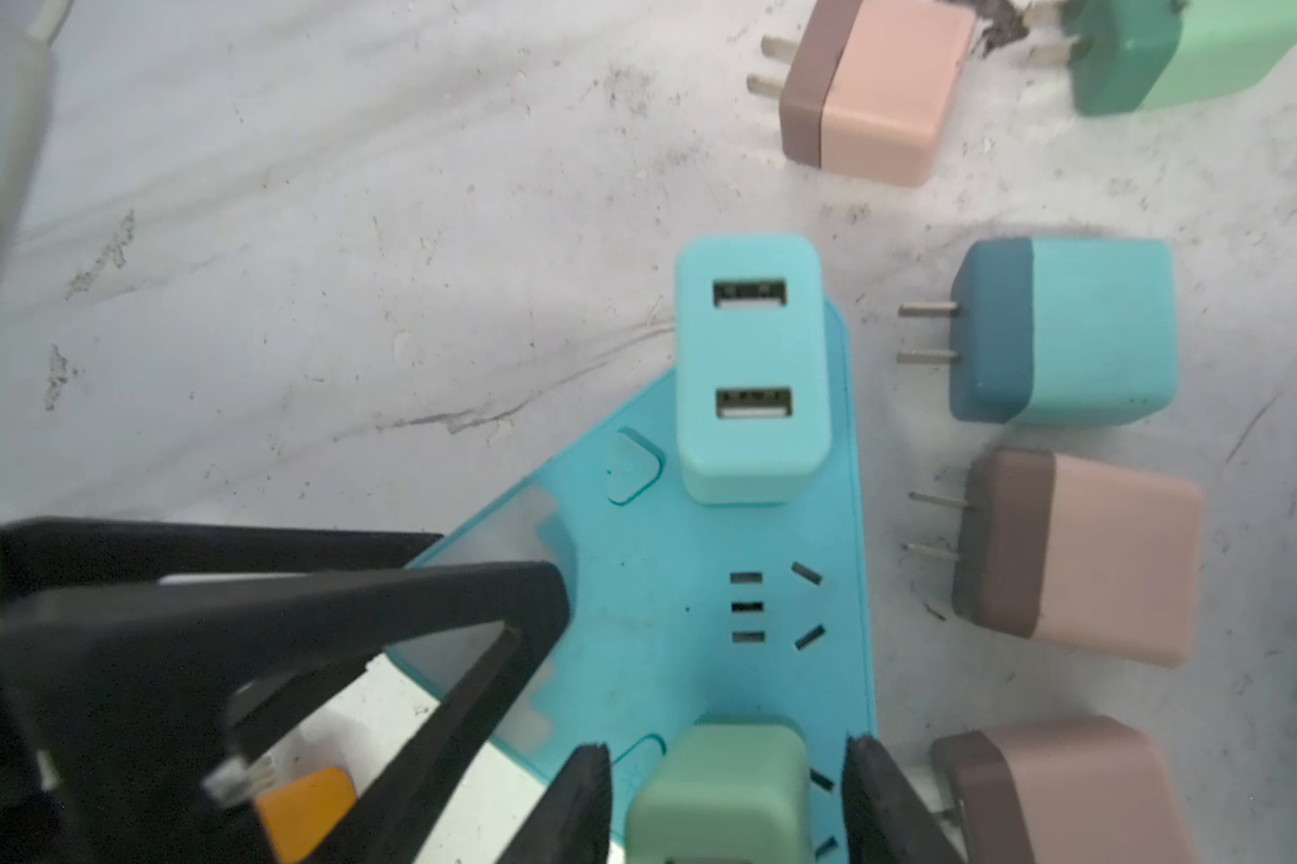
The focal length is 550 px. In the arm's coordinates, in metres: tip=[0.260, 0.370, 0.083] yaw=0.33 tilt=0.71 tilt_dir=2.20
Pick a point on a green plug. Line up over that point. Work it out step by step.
Green plug: at (715, 795)
Going straight down, the gripper lands at: (715, 770)
Error right in the image ≈ 0.004 m
Error up in the image ≈ 0.002 m
Image right, in the arm's axes = (cos(yaw), sin(yaw)) = (cos(0.33), sin(0.33)) = (0.946, 0.324)
Image up, in the arm's axes = (-sin(yaw), cos(yaw)) = (-0.324, 0.946)
Move = error right · image right + error up · image up = 0.004 · (0.946, 0.324) + 0.002 · (-0.324, 0.946) = (0.003, 0.003) m
Goal = tip + move = (0.260, 0.370) + (0.003, 0.003) = (0.263, 0.373) m
Distance to move = √(0.003² + 0.003²) = 0.004 m
Lined up already (within 0.02 m)? 0.004 < 0.02, so yes
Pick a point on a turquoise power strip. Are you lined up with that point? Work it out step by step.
Turquoise power strip: at (668, 610)
Going straight down, the gripper lands at: (715, 770)
Error right in the image ≈ -0.018 m
Error up in the image ≈ 0.023 m
Image right, in the arm's axes = (cos(yaw), sin(yaw)) = (cos(0.33), sin(0.33)) = (0.946, 0.324)
Image up, in the arm's axes = (-sin(yaw), cos(yaw)) = (-0.324, 0.946)
Move = error right · image right + error up · image up = -0.018 · (0.946, 0.324) + 0.023 · (-0.324, 0.946) = (-0.024, 0.016) m
Goal = tip + move = (0.260, 0.370) + (-0.024, 0.016) = (0.236, 0.386) m
Distance to move = √((-0.024)² + 0.016²) = 0.029 m
Lined up (within 0.02 m)? 0.029 ≥ 0.02, so no
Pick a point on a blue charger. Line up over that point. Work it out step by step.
Blue charger: at (1062, 330)
Going straight down, the gripper lands at: (715, 770)
Error right in the image ≈ 0.075 m
Error up in the image ≈ 0.084 m
Image right, in the arm's axes = (cos(yaw), sin(yaw)) = (cos(0.33), sin(0.33)) = (0.946, 0.324)
Image up, in the arm's axes = (-sin(yaw), cos(yaw)) = (-0.324, 0.946)
Move = error right · image right + error up · image up = 0.075 · (0.946, 0.324) + 0.084 · (-0.324, 0.946) = (0.044, 0.104) m
Goal = tip + move = (0.260, 0.370) + (0.044, 0.104) = (0.304, 0.474) m
Distance to move = √(0.044² + 0.104²) = 0.113 m
Lined up already (within 0.02 m)? 0.113 ≥ 0.02, so no
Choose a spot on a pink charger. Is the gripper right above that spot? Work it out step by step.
Pink charger: at (870, 89)
Going straight down, the gripper lands at: (715, 770)
Error right in the image ≈ 0.035 m
Error up in the image ≈ 0.155 m
Image right, in the arm's axes = (cos(yaw), sin(yaw)) = (cos(0.33), sin(0.33)) = (0.946, 0.324)
Image up, in the arm's axes = (-sin(yaw), cos(yaw)) = (-0.324, 0.946)
Move = error right · image right + error up · image up = 0.035 · (0.946, 0.324) + 0.155 · (-0.324, 0.946) = (-0.017, 0.158) m
Goal = tip + move = (0.260, 0.370) + (-0.017, 0.158) = (0.243, 0.528) m
Distance to move = √((-0.017)² + 0.158²) = 0.159 m
Lined up (within 0.02 m)? 0.159 ≥ 0.02, so no
